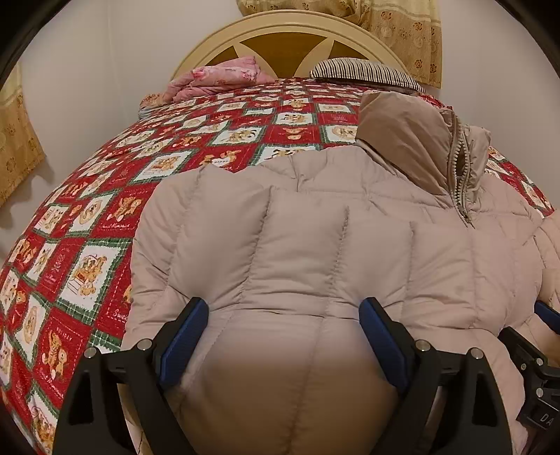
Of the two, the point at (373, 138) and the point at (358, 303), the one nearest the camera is the point at (358, 303).
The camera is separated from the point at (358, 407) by 66 mm.
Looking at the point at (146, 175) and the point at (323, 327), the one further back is the point at (146, 175).
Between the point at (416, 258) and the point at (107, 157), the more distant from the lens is the point at (107, 157).
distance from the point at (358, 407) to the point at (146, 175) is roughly 347 mm
